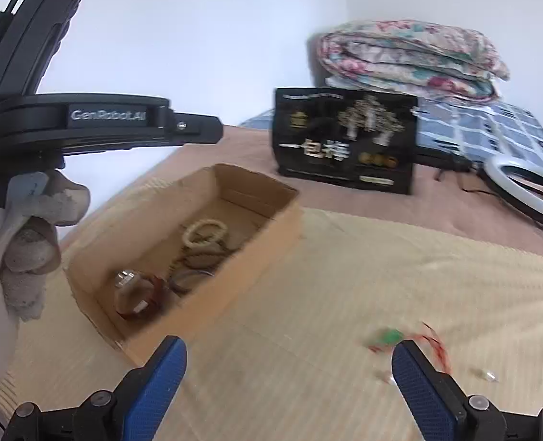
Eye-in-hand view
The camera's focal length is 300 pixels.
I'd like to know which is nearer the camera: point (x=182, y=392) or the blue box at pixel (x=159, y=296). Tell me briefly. I can't spot any blue box.
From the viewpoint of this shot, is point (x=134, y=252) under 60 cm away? yes
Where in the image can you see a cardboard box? (x=236, y=280)
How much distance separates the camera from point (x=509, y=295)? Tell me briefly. Point (x=509, y=295) sits about 24.4 cm away.
